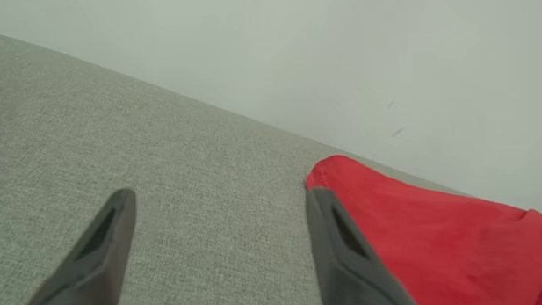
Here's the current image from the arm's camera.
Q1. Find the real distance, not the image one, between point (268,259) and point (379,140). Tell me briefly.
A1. About 42.5 cm.

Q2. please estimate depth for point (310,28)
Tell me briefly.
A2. 56.0 cm.

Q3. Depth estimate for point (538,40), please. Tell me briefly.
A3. Around 59.9 cm.

